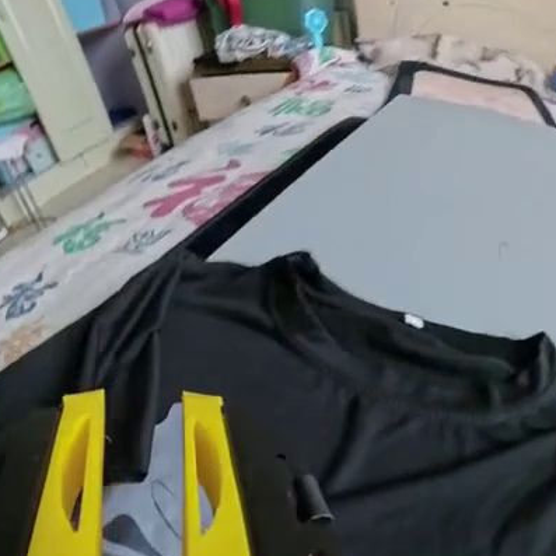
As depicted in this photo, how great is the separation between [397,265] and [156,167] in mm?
611

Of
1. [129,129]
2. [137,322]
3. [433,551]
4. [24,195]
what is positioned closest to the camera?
[433,551]

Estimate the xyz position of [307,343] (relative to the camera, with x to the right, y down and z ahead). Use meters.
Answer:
(0.025, 0.053, 0.337)

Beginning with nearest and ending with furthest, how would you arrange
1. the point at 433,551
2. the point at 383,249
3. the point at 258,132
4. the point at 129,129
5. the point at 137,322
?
1. the point at 433,551
2. the point at 137,322
3. the point at 383,249
4. the point at 258,132
5. the point at 129,129

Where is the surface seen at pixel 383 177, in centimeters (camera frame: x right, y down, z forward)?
(16.9, -16.1, 64.5)

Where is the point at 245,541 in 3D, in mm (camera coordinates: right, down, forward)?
(-3, 49, 64)

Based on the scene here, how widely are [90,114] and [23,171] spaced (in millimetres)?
620

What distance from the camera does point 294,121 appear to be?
1.042 meters

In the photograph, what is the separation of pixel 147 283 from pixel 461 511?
35.7cm

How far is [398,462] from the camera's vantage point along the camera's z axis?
0.813 feet

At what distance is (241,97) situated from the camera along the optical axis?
1.828 m

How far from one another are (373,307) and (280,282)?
0.287 ft

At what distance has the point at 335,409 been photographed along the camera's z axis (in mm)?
286

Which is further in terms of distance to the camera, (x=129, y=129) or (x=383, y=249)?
(x=129, y=129)

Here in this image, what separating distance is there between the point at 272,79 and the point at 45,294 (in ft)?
5.064

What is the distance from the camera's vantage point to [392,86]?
1309 mm

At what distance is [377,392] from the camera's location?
11.66 inches

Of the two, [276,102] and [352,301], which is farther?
[276,102]

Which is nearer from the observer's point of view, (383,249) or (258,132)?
(383,249)

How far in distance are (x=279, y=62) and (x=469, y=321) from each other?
1668 millimetres

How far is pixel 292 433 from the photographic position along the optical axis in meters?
0.270

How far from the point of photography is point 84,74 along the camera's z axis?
7.889ft

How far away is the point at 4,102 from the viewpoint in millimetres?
2016
